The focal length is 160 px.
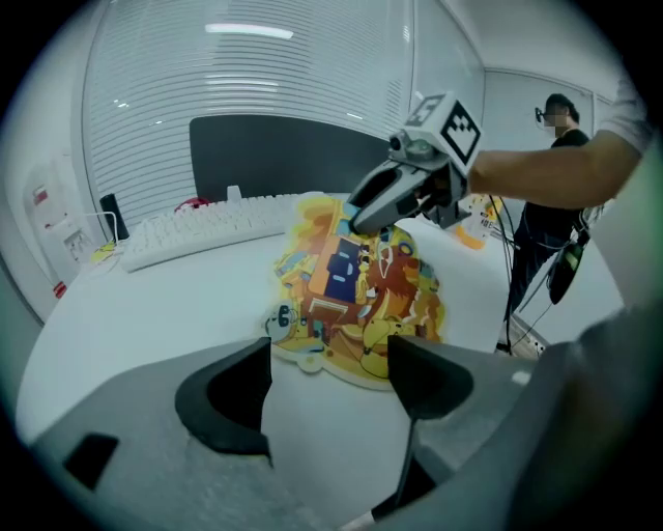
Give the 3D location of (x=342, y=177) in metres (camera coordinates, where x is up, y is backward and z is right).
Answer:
(0.324, -0.550, 0.041)

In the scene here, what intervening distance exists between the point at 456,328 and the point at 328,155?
1.888ft

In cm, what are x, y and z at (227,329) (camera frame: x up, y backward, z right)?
(-5.9, -11.8, -9.2)

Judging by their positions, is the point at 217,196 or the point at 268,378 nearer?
the point at 268,378

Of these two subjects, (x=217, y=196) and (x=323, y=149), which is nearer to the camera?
(x=217, y=196)

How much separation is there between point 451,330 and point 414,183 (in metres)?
0.159

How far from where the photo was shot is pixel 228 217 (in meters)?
0.242

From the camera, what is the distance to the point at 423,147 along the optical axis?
138mm

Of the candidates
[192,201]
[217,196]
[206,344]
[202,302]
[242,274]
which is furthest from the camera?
[217,196]

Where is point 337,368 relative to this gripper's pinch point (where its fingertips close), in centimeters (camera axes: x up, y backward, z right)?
(-2.5, 0.8, -0.4)

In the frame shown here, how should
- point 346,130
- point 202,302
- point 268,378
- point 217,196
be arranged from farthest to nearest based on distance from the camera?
point 346,130 → point 217,196 → point 202,302 → point 268,378

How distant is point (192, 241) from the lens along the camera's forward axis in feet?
0.615

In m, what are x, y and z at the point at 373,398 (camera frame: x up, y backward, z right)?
(-0.094, -0.086, 0.029)

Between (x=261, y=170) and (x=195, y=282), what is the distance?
39.0 centimetres

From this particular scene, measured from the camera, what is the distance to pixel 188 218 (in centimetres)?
21.9

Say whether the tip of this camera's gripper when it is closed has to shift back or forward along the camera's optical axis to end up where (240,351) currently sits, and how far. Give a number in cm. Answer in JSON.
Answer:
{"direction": "back", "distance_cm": 5.1}

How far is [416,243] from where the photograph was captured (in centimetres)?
30.0

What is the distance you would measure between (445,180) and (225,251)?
1.013 feet

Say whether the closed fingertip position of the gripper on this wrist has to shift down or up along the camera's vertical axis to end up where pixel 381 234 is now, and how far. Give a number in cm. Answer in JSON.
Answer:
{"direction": "up", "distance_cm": 8.9}

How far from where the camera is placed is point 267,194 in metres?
0.452

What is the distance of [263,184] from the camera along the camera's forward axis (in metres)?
0.427

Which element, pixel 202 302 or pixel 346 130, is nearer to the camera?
pixel 202 302

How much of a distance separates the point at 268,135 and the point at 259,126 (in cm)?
3.8

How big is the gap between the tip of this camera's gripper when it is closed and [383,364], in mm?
43

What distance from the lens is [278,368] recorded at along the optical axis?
9.9 centimetres

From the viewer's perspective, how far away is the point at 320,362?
0.105 metres

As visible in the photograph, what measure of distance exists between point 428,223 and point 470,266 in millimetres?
221
